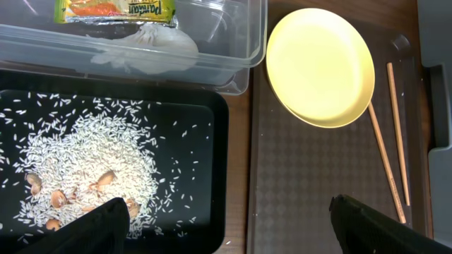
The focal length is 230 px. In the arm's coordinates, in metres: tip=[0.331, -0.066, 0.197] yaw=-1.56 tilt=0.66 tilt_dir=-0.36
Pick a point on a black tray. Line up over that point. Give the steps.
Black tray: at (191, 106)
Where the gripper would land: (183, 177)
Gap right in the picture ≈ 0.007 m
Gap up in the picture ≈ 0.091 m
Picture right, in the arm's axes = (cos(yaw), sin(yaw)) = (cos(-1.56), sin(-1.56)) = (0.011, -1.000)
Picture up, in the arm's axes = (-sin(yaw), cos(yaw)) = (1.000, 0.011)
Move = gap right × picture right + gap up × picture up = 0.007 × (0.011, -1.000) + 0.091 × (1.000, 0.011) = (0.091, -0.006) m
New position = tip + move = (0.331, -0.066) + (0.091, -0.006) = (0.422, -0.072) m
Length of the move = √(0.091² + (-0.006)²) = 0.091 m
Already lined up (within 0.02 m)? 0.091 ≥ 0.02, so no
